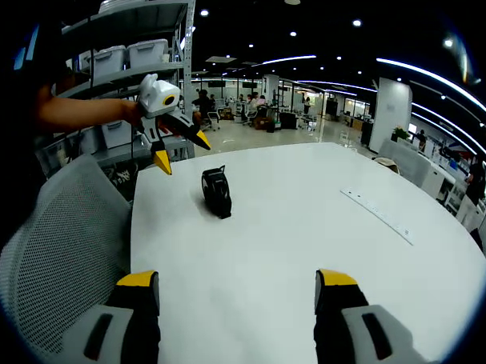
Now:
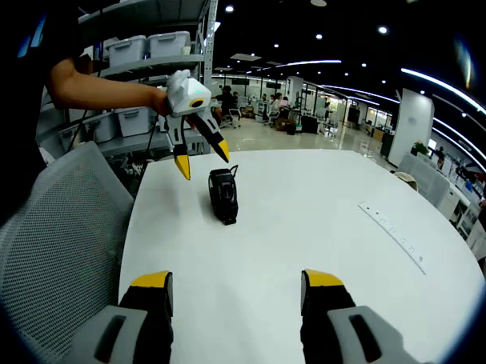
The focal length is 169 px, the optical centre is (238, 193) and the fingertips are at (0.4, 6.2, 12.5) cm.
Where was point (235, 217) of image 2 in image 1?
[230, 211]
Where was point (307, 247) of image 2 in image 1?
[298, 235]
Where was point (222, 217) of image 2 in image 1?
[218, 212]
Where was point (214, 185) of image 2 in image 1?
[208, 183]
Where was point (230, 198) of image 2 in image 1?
[224, 194]
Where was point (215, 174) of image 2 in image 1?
[208, 174]
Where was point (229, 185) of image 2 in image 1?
[222, 182]
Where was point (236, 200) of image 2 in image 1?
[229, 195]
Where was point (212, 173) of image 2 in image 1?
[205, 173]
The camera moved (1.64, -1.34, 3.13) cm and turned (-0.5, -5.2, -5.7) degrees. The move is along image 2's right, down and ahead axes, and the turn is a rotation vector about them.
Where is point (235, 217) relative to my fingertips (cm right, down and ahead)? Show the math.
In image 1: (230, 211)
Lens distortion: small
With the camera's turn undone = (230, 211) rotated by (0.5, 5.2, 5.7) degrees = (244, 209)
Shift in x = 244 - 235 = 9 px, too small to triangulate
Estimated depth: about 32.7 cm
Right of the camera: about -0.5 cm
Down from the camera: about 4.8 cm
From the fingertips = (right, down, depth) - fingertips = (-0.5, 4.8, 32.7) - (0.4, 6.2, 12.5) = (-0.9, -1.4, 20.2) cm
Is that point where the fingertips would close? no
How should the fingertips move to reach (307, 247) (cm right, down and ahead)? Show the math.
In image 1: (298, 235)
Lens distortion: too large to triangulate
Estimated depth: about 27.9 cm
Right of the camera: about 12.5 cm
Down from the camera: about 9.9 cm
From the fingertips = (right, down, depth) - fingertips = (12.5, 9.9, 27.9) - (0.4, 6.2, 12.5) = (12.1, 3.7, 15.4) cm
Is that point where the fingertips would close? no
